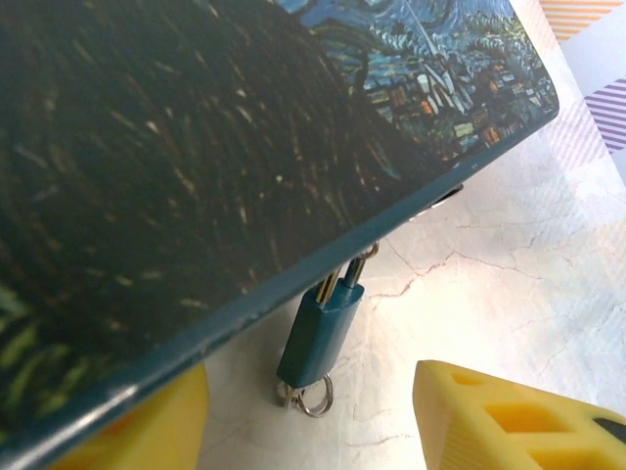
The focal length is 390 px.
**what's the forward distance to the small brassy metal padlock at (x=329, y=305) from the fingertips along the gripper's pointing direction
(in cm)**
Around 1 centimeter to go.

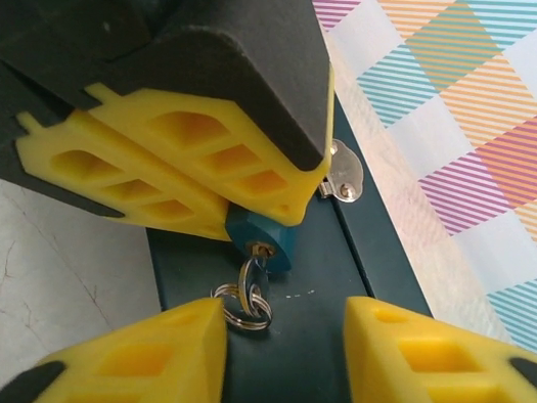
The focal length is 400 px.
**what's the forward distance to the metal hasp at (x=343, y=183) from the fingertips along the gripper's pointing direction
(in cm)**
Around 5 centimeters to go.

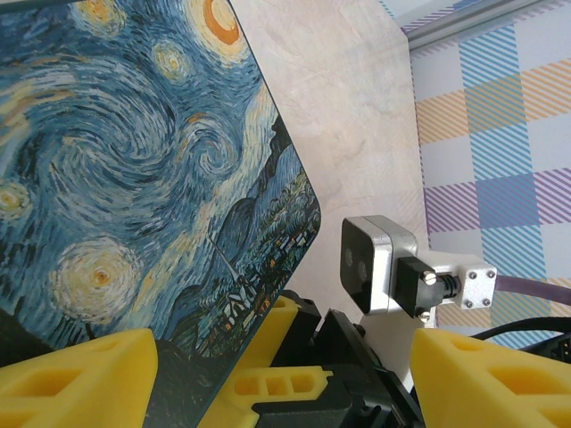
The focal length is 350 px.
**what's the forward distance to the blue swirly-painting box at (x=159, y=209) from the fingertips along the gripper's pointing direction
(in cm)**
Around 3 centimeters to go.

